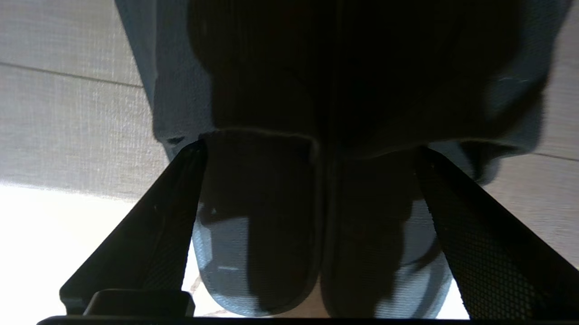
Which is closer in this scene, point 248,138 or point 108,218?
point 248,138

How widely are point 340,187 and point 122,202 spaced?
126 mm

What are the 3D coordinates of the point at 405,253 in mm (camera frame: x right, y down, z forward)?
(61, 48, 154)

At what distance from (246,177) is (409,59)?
8.9 centimetres

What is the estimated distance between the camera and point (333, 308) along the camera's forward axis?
0.547 feet

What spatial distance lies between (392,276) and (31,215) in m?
0.212

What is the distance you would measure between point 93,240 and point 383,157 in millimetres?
175

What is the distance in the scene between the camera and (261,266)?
0.526 ft

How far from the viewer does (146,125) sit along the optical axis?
15.6cm

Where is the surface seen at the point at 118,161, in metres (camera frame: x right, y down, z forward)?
(-0.096, -0.001, 0.162)

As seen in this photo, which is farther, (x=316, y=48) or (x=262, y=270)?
(x=262, y=270)

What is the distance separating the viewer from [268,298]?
6.53 inches

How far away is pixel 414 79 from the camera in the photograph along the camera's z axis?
0.119 metres

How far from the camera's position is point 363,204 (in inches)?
5.73

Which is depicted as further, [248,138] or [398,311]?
[398,311]

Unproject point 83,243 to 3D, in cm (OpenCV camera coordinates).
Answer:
(-12.7, 5.0, 17.7)

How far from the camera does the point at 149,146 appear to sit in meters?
0.160

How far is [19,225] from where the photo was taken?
173 millimetres

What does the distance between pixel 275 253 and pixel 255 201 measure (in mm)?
32

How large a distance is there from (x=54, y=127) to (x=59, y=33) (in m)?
0.048

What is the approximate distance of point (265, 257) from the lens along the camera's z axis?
15.8 centimetres
